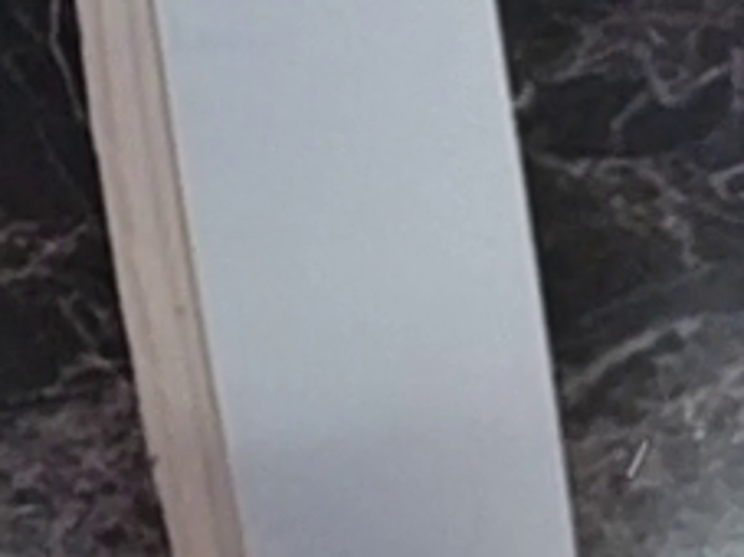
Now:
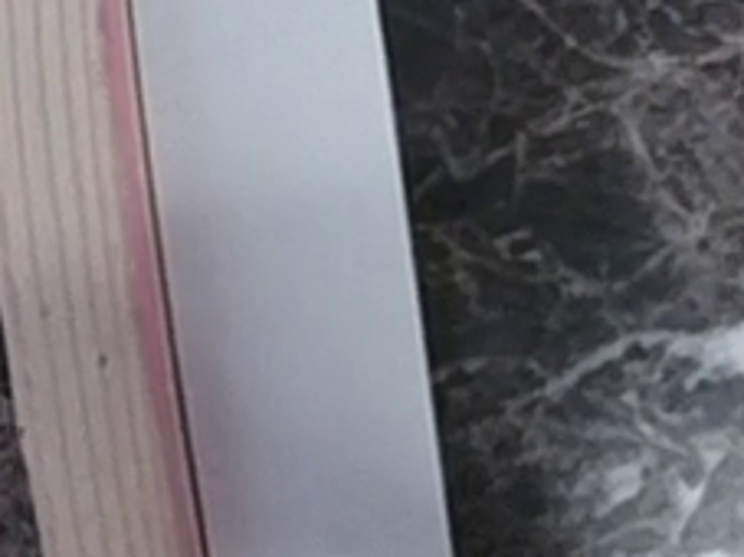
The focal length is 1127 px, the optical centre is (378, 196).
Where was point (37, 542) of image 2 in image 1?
[164, 549]
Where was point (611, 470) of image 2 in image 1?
out of view
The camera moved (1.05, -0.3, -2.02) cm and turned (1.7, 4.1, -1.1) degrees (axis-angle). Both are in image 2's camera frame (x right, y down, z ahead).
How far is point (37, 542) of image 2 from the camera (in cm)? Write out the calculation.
Same point in image 1: (164, 549)
Lens distortion: too large to triangulate
Estimated depth ≈ 12.3 cm
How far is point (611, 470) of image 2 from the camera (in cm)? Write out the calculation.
Same point in image 1: out of view, so can't triangulate
Estimated depth ≈ 12.1 cm
